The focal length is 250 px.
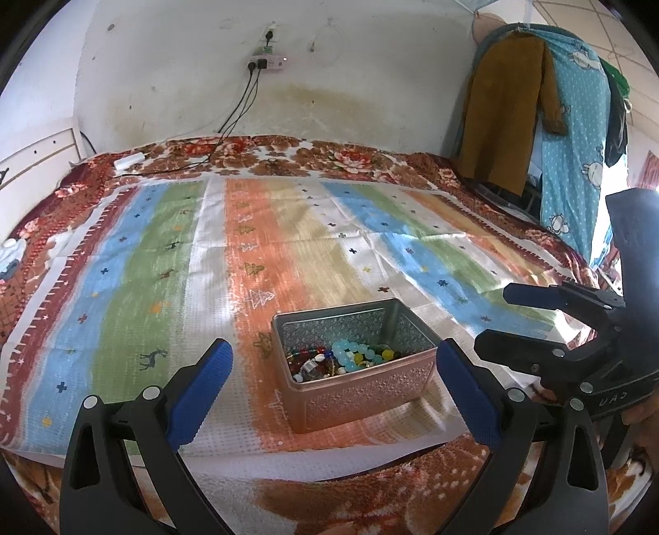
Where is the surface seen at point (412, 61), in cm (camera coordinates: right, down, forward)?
(41.7, -111.7, 94.8)

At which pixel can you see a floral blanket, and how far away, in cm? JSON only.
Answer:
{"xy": [330, 154], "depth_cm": 105.2}

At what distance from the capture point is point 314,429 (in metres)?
0.190

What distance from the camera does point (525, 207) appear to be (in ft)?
3.203

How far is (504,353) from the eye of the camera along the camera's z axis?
0.343ft

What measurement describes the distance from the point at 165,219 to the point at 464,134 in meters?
1.382

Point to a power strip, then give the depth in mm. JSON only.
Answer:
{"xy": [271, 60], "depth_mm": 775}

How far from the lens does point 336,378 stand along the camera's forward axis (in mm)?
170

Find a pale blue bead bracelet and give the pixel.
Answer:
(350, 356)

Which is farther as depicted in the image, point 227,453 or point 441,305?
point 441,305

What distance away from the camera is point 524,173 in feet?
2.839

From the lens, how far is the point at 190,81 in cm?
72.7

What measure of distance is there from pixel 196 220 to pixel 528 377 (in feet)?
2.151

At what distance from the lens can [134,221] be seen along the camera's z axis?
0.443 m

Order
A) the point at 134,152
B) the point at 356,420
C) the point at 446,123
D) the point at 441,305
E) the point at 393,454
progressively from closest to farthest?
the point at 393,454 < the point at 356,420 < the point at 441,305 < the point at 134,152 < the point at 446,123

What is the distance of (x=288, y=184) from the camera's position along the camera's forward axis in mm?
758

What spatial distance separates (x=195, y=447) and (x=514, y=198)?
1486 millimetres

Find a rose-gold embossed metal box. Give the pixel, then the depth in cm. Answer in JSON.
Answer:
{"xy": [363, 401], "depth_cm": 19.2}

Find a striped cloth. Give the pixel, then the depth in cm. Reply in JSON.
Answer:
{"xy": [288, 231], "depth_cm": 51.2}

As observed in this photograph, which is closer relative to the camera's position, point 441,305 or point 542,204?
point 441,305

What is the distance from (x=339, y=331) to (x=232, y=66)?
1157 mm

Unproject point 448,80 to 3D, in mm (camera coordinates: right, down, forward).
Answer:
(675, -1126, 1056)
